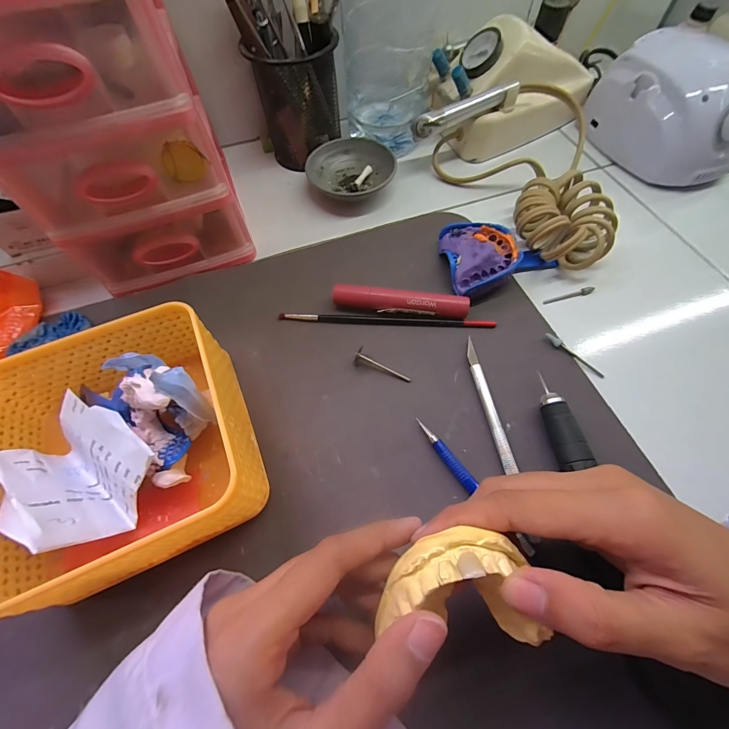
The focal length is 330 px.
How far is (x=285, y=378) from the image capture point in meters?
0.249

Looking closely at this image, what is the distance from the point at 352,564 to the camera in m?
0.131

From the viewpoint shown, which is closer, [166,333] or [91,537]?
[91,537]

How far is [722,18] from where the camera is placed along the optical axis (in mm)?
347

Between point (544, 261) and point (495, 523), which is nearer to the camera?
point (495, 523)

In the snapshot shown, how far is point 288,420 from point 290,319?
86mm

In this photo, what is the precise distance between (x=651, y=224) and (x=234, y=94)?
0.451m

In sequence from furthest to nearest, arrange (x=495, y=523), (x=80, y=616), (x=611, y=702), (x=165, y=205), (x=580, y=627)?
(x=165, y=205), (x=80, y=616), (x=611, y=702), (x=495, y=523), (x=580, y=627)

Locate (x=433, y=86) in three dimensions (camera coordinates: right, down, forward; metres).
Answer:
(0.076, -0.309, 0.365)

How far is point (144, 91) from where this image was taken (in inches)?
7.90

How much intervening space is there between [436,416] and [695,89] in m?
0.375

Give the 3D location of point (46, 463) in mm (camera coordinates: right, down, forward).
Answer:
(-183, 57, 189)

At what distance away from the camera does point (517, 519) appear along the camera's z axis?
128 mm

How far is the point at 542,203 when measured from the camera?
279 mm

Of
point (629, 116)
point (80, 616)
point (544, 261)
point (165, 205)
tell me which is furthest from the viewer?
point (629, 116)

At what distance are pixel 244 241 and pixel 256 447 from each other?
0.191 m

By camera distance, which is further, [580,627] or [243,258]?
[243,258]

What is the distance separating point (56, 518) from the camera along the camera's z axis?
0.529 ft

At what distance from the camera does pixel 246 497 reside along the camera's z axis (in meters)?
0.171

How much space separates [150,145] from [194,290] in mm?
107

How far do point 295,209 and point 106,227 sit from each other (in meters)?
0.162

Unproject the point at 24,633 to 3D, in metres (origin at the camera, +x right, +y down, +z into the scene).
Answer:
(-0.185, 0.147, 0.179)

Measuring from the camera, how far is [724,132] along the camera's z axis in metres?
0.290
